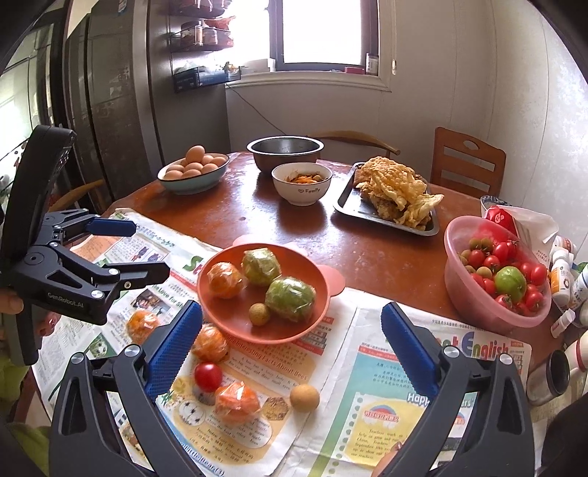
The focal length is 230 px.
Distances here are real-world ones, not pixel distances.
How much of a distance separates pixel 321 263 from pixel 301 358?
0.141 metres

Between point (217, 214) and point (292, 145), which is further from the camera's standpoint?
point (292, 145)

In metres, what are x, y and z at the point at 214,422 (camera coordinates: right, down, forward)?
(-0.070, 0.163, 0.147)

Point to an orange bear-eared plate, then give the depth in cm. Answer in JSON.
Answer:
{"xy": [224, 319], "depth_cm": 22.6}

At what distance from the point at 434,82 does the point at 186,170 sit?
119.5 cm

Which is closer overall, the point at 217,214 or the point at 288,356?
the point at 288,356

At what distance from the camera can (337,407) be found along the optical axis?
162mm

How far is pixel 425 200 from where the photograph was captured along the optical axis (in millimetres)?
363

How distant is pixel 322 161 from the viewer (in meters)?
0.625

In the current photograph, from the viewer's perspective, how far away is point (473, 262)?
10.03 inches

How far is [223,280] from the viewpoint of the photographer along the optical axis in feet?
0.765

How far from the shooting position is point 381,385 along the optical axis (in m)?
0.174

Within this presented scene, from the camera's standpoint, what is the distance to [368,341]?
21.2 cm

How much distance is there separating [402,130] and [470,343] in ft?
3.692

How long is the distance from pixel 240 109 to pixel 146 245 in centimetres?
110.3

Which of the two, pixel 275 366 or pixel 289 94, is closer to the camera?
pixel 275 366

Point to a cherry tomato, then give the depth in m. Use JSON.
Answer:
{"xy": [208, 376], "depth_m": 0.165}

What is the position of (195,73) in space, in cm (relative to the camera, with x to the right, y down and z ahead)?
(-38.4, -67.4, 65.0)

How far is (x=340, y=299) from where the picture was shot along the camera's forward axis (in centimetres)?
25.5
